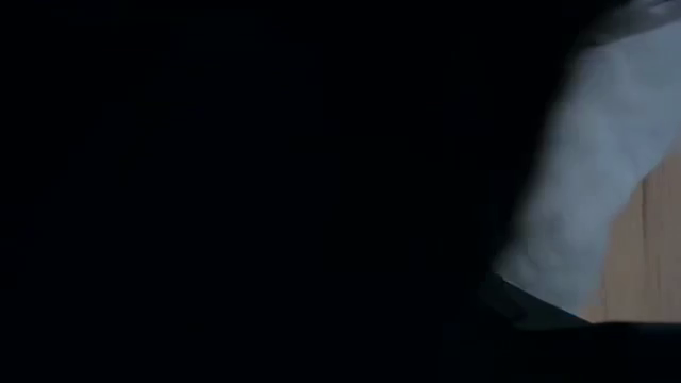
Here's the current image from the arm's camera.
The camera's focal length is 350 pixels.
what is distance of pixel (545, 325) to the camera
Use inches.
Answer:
2.3
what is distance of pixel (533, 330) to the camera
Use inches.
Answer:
2.2
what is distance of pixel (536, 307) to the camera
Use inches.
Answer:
2.5
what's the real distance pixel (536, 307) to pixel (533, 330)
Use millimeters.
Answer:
11
